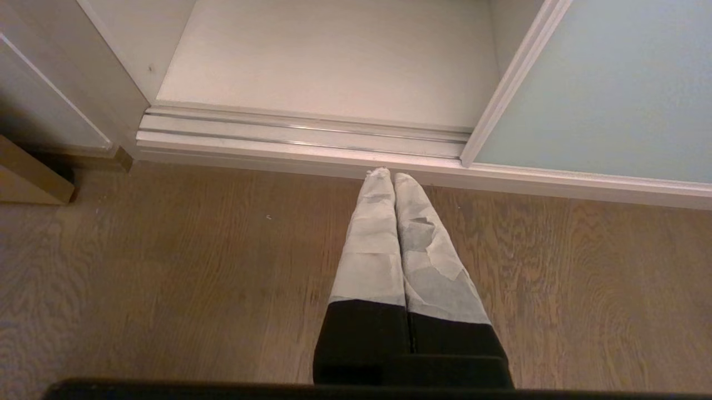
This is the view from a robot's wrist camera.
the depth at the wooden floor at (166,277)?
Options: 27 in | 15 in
27 in

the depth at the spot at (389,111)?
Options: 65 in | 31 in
31 in

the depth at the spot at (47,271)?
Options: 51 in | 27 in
27 in

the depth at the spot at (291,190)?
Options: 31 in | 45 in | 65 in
31 in

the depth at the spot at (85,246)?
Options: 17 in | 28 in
28 in

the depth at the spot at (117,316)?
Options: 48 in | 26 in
26 in

